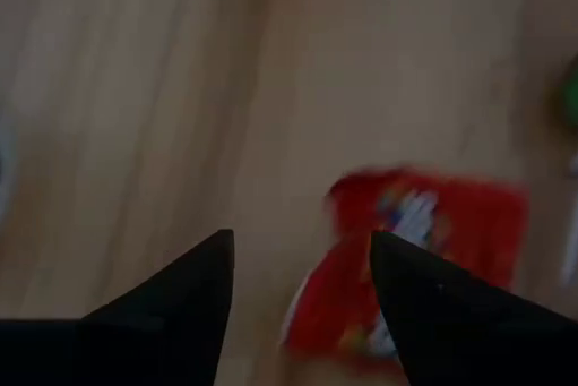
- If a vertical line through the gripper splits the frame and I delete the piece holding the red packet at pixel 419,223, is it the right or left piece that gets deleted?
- Right.
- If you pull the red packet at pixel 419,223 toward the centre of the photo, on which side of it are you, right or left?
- Left.
